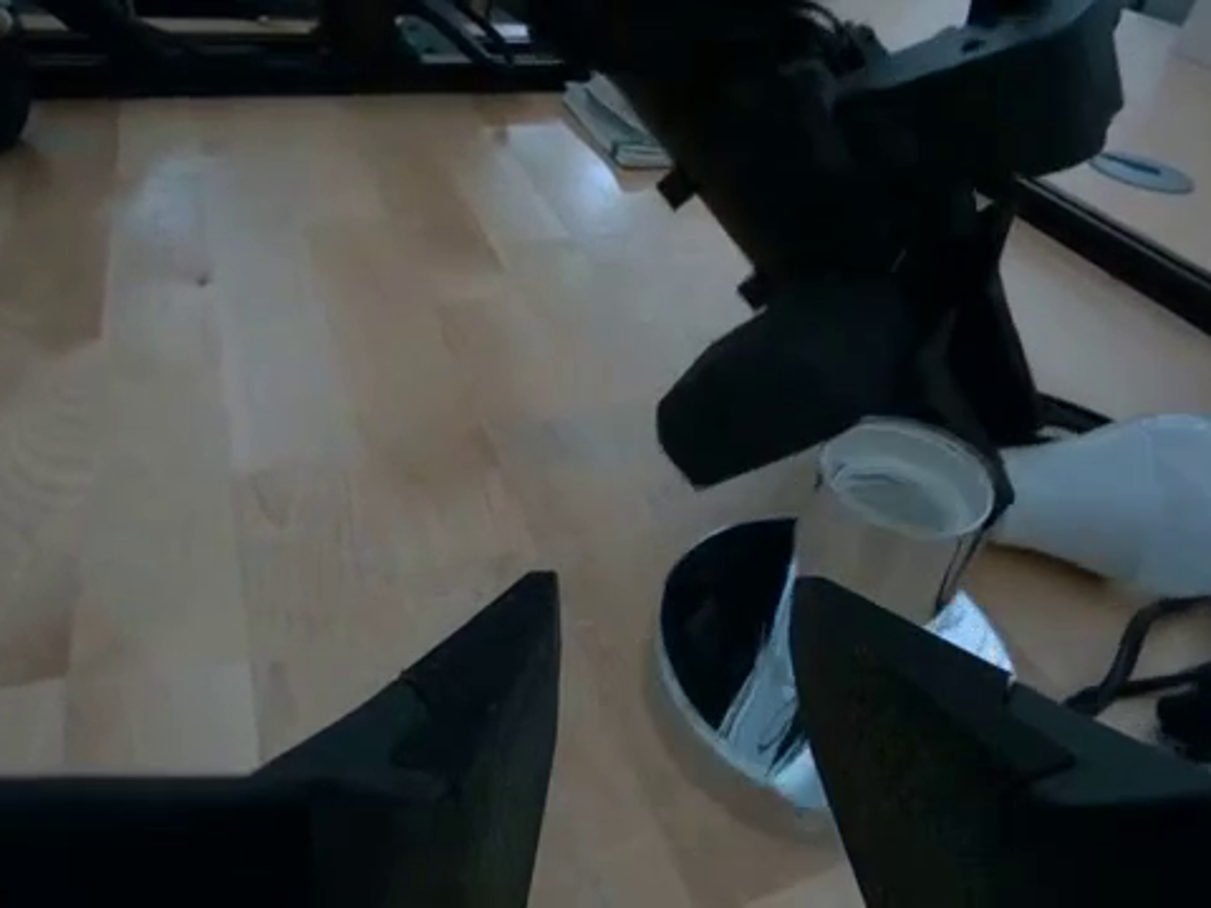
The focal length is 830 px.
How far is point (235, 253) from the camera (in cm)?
37.8
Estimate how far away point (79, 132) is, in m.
0.460
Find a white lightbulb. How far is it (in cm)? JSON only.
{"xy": [1151, 503], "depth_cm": 25.1}
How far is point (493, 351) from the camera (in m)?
0.341
